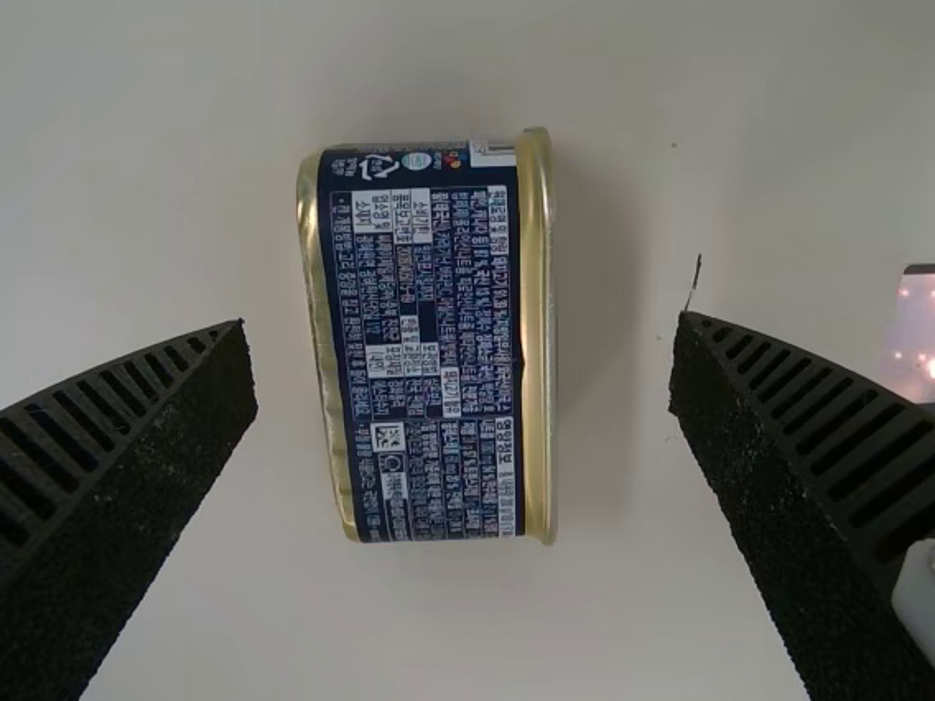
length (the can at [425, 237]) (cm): 9.0
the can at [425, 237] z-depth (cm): 12.8
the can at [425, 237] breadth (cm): 5.0
